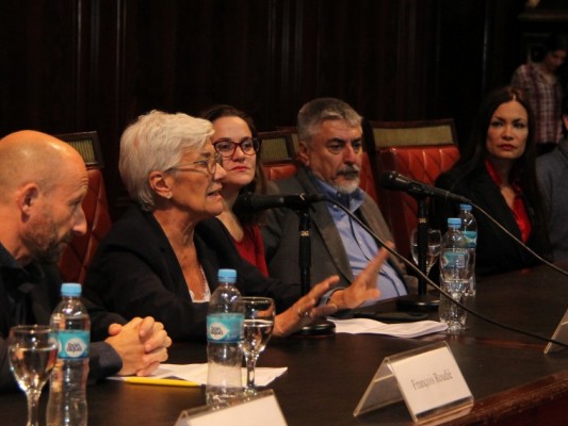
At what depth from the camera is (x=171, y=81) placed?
6466 mm

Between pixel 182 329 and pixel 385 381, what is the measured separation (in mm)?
779

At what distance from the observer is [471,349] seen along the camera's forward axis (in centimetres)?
301

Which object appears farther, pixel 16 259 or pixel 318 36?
pixel 318 36

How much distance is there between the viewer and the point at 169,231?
3.42 metres

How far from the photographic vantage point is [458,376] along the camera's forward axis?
245 cm

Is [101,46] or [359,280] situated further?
[101,46]

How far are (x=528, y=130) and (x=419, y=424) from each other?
2.93m

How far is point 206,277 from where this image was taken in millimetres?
3477

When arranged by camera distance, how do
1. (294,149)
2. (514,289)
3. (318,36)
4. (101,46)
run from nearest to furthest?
(514,289) → (294,149) → (101,46) → (318,36)

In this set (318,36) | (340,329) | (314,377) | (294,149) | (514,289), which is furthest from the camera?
(318,36)

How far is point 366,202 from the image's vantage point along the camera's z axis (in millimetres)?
4581

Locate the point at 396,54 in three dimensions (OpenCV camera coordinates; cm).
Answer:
(66, -92, 801)

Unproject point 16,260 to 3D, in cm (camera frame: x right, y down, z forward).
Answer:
(-53, 9, 273)

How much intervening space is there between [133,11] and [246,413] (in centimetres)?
443

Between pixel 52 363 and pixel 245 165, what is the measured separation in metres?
1.99

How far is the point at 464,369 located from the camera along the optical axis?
9.14ft

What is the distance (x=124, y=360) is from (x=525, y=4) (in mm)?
6469

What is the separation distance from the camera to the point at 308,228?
316 centimetres

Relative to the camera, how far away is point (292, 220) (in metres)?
4.21

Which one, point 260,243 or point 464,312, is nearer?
point 464,312

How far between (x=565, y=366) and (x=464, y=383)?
47 centimetres

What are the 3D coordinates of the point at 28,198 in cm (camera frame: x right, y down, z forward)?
(-50, -3, 272)
